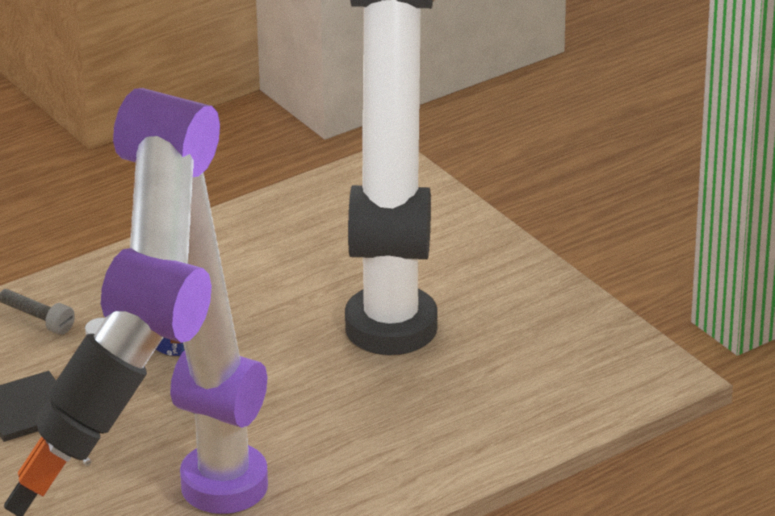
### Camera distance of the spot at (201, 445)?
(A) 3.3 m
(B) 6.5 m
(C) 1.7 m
A

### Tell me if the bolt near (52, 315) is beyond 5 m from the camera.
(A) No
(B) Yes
A

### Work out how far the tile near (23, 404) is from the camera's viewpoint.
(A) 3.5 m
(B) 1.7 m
A

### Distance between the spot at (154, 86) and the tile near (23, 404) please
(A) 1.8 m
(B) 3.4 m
A

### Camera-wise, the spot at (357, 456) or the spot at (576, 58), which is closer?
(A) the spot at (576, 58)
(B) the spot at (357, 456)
B

